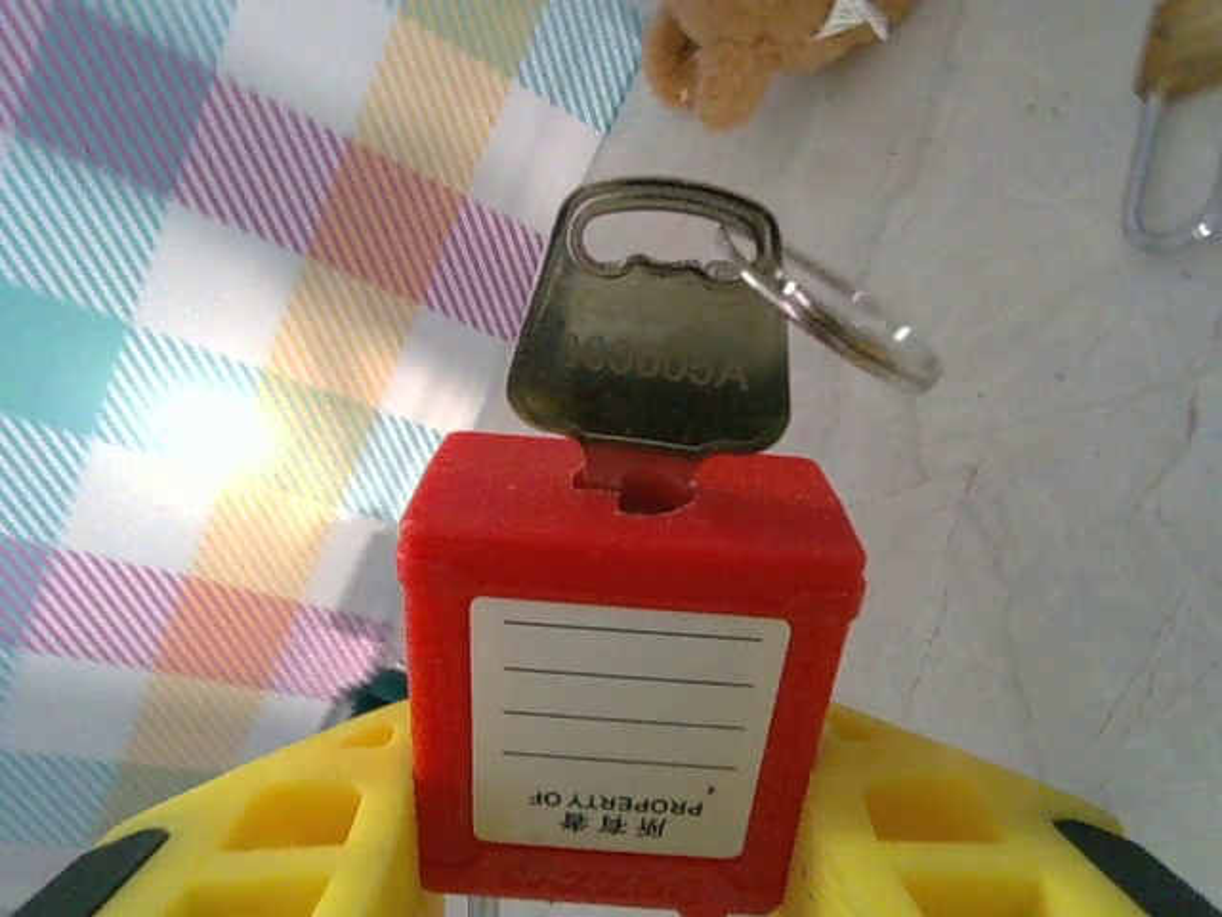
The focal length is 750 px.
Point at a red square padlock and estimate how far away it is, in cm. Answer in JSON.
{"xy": [621, 669], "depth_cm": 6.2}
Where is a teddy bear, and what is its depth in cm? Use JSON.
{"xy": [715, 52], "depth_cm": 31.0}
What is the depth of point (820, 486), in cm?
7.2
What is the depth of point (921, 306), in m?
0.25
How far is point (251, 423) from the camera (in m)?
0.56
